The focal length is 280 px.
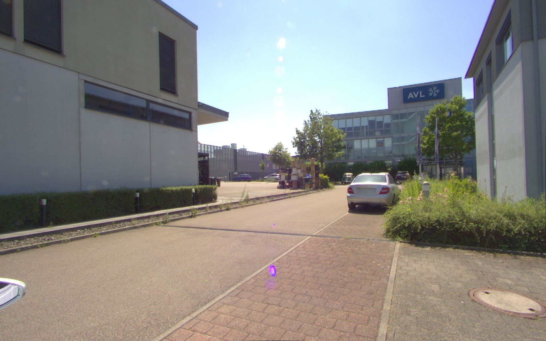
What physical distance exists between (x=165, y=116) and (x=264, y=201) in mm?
7185

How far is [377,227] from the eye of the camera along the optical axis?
7.60 meters

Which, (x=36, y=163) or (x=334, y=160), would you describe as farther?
(x=334, y=160)

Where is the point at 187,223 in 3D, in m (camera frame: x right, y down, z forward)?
(-2.76, 1.48, 9.00)

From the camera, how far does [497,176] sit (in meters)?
15.9

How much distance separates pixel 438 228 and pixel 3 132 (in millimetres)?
11377

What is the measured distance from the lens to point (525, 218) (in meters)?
5.40

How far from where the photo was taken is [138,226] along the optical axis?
8.48 m

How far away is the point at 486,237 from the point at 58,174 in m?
11.9

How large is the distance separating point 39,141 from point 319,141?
108ft

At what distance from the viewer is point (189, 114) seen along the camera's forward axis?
584 inches

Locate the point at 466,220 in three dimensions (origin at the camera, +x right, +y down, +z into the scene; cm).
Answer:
(385, 86, 556)

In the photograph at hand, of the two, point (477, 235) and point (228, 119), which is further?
point (228, 119)

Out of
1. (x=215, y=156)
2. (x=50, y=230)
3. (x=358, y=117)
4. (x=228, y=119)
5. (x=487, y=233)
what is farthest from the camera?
(x=215, y=156)

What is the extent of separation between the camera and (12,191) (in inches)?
315

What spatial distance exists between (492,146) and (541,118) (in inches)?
308

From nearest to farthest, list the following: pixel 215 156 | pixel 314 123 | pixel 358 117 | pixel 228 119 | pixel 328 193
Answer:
pixel 228 119 < pixel 328 193 < pixel 314 123 < pixel 358 117 < pixel 215 156

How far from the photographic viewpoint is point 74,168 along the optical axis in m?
9.49

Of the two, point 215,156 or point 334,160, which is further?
point 215,156

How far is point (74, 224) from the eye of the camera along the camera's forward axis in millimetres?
7699

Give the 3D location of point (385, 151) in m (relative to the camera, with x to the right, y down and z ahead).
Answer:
(18.28, -3.83, 45.48)

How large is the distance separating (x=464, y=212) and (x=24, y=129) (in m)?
11.8

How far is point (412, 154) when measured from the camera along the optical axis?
4544 cm
